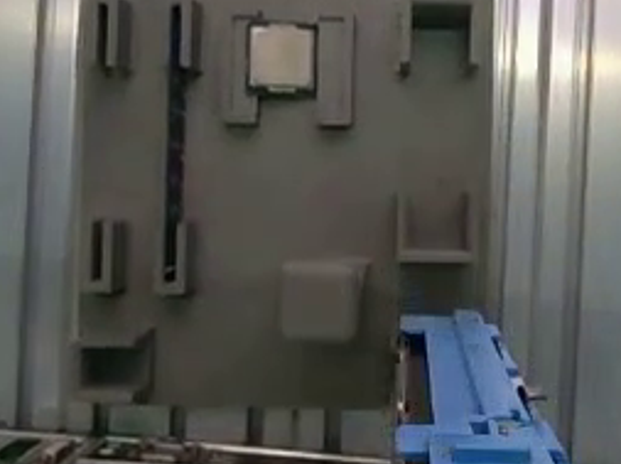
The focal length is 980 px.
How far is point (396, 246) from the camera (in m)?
0.495
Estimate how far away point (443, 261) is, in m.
0.457
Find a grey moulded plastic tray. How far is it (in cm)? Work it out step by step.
Pixel: (285, 136)
Endpoints: (80, 190), (487, 196)
Size in pixels = √((487 − 80)² + (196 − 190)²) = 407 px
Real size ≈ 20.7 cm
Distance from the camera = focal length × real size ÷ size in pixels = 980 × 20.7 ÷ 407 = 49.8 cm
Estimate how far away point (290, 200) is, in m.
0.495
